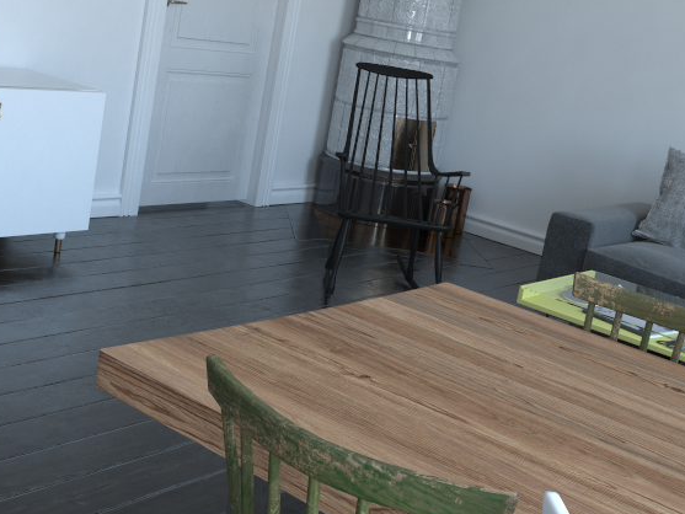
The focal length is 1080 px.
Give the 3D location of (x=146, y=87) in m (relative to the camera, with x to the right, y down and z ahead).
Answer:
(-1.00, -0.86, 5.47)

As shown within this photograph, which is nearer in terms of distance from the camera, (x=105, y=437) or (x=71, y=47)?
(x=105, y=437)

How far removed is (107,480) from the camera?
2.81 m

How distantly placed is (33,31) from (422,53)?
232cm

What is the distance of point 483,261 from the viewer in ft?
19.8

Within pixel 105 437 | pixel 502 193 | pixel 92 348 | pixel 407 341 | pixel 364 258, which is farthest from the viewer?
pixel 502 193

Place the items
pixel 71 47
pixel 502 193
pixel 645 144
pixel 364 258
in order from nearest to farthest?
1. pixel 71 47
2. pixel 364 258
3. pixel 645 144
4. pixel 502 193

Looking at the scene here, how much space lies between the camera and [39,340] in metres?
3.68

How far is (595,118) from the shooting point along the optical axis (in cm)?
619

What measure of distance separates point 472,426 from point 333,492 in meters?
0.33

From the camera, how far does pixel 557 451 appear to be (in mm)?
1632

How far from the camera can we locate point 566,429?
1.73m

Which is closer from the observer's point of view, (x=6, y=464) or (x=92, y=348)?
(x=6, y=464)

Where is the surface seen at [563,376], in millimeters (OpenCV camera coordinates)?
(400, 215, 1982)

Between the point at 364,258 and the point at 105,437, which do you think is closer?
the point at 105,437

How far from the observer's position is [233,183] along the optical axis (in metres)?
6.31

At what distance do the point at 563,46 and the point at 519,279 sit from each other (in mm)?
1475

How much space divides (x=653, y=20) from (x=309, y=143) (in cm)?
214

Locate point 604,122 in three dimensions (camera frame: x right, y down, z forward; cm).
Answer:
(149, -77, 616)

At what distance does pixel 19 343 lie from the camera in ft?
11.9

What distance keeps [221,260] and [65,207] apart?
82cm

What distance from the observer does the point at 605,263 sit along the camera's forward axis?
496 cm

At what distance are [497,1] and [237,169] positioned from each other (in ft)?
6.14
